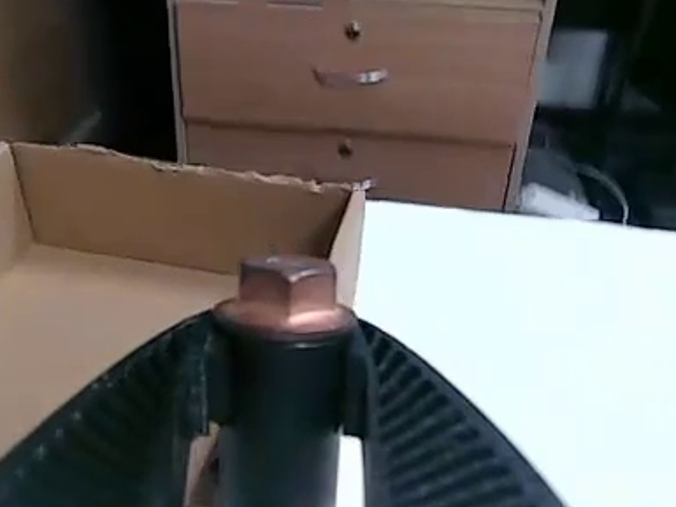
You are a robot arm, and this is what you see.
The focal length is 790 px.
Is the wooden drawer cabinet located at 352,62 nearer the camera than the black sleeve located at 281,435, or is it the reverse? Reply in plain English. Answer: The black sleeve is closer to the camera.
If I'm looking through this camera, how far away is the copper bolt located at 287,288? Reply in plain English. Answer: Looks like 0.118 metres.
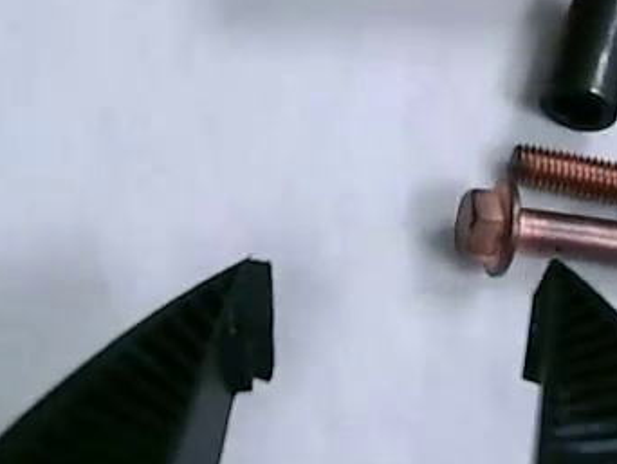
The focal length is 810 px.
Is the point at 331,407 nearer the camera than the point at 76,463, or is it the reverse? Reply in plain English. Answer: The point at 76,463 is closer to the camera.
If I'm looking through this camera, how far away is the point at 569,20? Reply in plain English. Answer: Looks like 0.188 metres.
